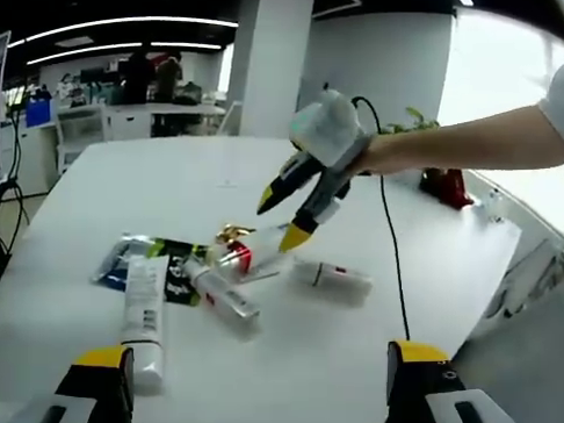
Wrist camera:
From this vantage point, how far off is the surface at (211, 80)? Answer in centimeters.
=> about 482.7cm
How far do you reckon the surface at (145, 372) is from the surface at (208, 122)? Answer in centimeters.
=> about 290.1cm
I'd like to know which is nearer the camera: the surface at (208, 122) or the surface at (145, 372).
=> the surface at (145, 372)
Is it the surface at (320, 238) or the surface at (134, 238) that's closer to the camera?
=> the surface at (134, 238)
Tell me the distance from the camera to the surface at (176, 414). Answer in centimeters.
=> about 14.6cm
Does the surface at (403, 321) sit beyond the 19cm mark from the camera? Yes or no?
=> yes
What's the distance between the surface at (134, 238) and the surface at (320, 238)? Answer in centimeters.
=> about 33.4cm
